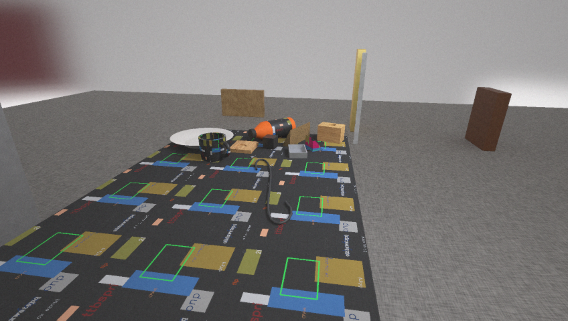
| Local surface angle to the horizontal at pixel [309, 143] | 90° |
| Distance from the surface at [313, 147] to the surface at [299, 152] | 7 cm |
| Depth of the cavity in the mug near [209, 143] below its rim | 6 cm |
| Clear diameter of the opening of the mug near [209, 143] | 6 cm |
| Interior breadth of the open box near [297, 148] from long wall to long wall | 4 cm |
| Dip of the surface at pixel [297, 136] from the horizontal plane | 90° |
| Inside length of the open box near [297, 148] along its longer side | 7 cm |
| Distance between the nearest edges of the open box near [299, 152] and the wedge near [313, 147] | 1 cm |
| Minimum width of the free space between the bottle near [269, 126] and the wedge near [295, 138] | 2 cm |
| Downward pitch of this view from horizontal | 22° |
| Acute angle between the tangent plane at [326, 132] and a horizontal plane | 90° |
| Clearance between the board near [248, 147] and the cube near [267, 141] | 2 cm |
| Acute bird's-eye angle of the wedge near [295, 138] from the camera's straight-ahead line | 32° |
